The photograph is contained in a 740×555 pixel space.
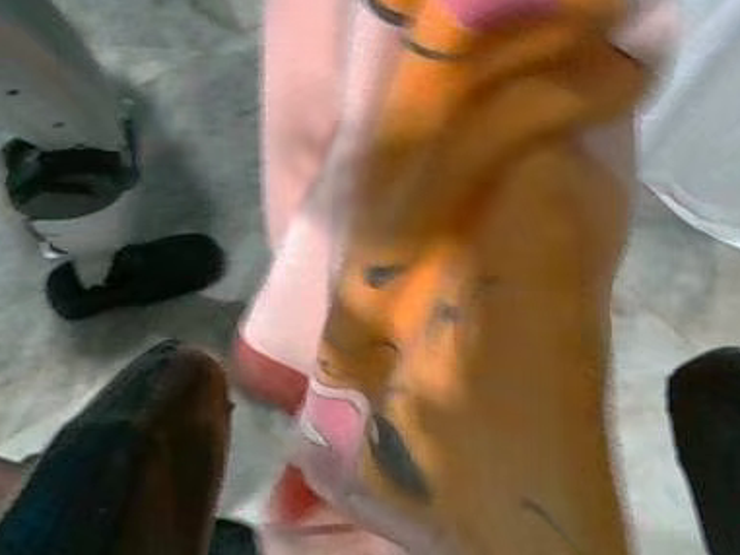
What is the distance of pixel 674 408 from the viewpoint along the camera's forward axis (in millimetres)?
102

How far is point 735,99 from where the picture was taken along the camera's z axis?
74.7 cm

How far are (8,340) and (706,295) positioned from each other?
77.7cm

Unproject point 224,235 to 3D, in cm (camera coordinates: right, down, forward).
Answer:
(-16.2, -4.5, 88.7)

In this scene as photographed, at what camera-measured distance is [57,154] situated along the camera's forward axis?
20.20 inches

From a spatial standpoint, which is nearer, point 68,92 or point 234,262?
point 68,92

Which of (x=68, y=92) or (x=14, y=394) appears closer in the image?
(x=68, y=92)

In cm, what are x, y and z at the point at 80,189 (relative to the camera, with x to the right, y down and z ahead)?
(-19.4, -5.8, 53.7)

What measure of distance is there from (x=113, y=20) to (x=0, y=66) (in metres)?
0.613

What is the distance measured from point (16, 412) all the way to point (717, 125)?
2.514ft

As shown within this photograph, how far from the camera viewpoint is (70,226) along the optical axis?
1.950ft

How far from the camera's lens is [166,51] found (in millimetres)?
971

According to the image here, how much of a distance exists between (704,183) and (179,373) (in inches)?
34.35

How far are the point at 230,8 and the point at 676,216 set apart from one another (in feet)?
1.975

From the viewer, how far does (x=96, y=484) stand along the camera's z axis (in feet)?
0.219

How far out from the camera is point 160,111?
3.090 ft

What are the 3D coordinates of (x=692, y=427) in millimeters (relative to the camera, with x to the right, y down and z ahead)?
(40, 19, 95)

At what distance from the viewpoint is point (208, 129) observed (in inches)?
36.86

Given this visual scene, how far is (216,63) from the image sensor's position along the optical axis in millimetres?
969
